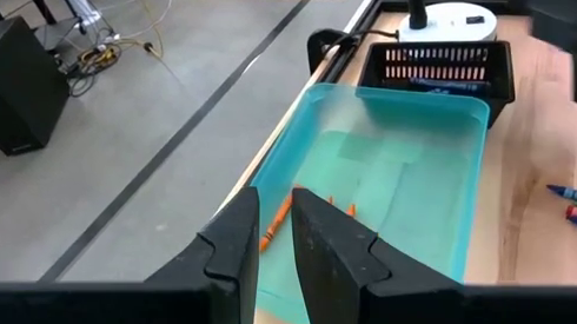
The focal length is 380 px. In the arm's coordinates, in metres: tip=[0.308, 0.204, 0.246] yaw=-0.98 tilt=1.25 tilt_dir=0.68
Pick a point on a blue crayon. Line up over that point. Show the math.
Blue crayon: at (565, 192)
Spot straight below the gripper: below the image
Error right in the image ≈ 0.226 m
Error up in the image ≈ 0.161 m
Image right, in the arm's axes = (cos(yaw), sin(yaw)) = (cos(-0.98), sin(-0.98)) = (0.557, -0.830)
Image up, in the arm's axes = (-sin(yaw), cos(yaw)) = (0.830, 0.557)
Move = error right × image right + error up × image up = 0.226 × (0.557, -0.830) + 0.161 × (0.830, 0.557) = (0.260, -0.098) m
Goal = tip + move = (0.308, 0.204) + (0.260, -0.098) = (0.568, 0.106) m
Distance to move = √(0.260² + (-0.098)²) = 0.278 m
Lined up to begin with (within 0.02 m)? 0.278 ≥ 0.02, so no
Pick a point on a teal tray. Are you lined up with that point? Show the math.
Teal tray: at (377, 146)
Spot straight below the gripper: below the image
Error right in the image ≈ 0.086 m
Error up in the image ≈ 0.264 m
Image right, in the arm's axes = (cos(yaw), sin(yaw)) = (cos(-0.98), sin(-0.98)) = (0.557, -0.830)
Image up, in the arm's axes = (-sin(yaw), cos(yaw)) = (0.830, 0.557)
Move = error right × image right + error up × image up = 0.086 × (0.557, -0.830) + 0.264 × (0.830, 0.557) = (0.267, 0.076) m
Goal = tip + move = (0.308, 0.204) + (0.267, 0.076) = (0.575, 0.280) m
Distance to move = √(0.267² + 0.076²) = 0.278 m
Lined up (within 0.02 m)? 0.278 ≥ 0.02, so no
